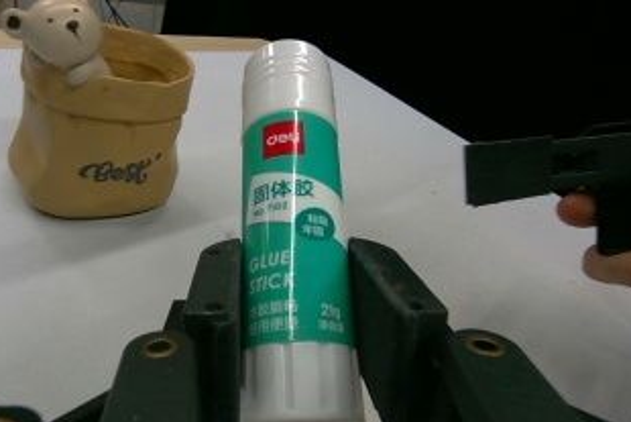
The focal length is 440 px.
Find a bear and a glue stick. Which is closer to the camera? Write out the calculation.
Bear: at (60, 25), depth ≈ 16.1 cm
Glue stick: at (302, 374), depth ≈ 7.5 cm
Depths: 7.5 < 16.1
Answer: glue stick
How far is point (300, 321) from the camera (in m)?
0.08
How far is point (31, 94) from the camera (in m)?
0.19
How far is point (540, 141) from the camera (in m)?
0.17
